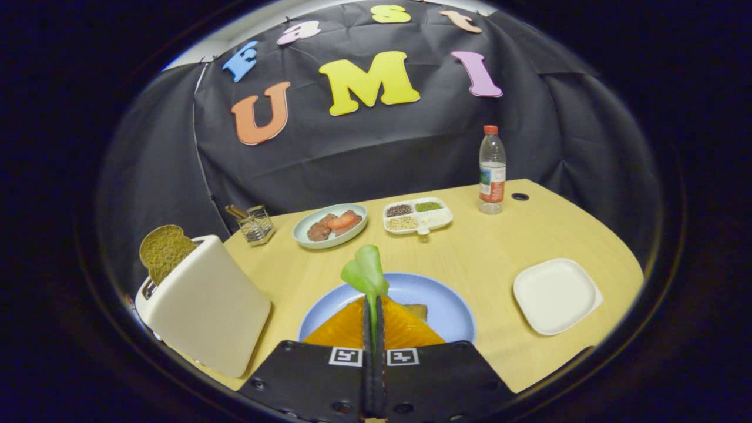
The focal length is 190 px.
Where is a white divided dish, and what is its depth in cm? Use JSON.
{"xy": [437, 222], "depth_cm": 39.7}
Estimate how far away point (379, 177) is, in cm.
71.9
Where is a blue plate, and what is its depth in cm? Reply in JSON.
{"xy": [446, 308], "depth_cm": 19.1}
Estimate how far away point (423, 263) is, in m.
0.300
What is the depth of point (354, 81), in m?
0.550
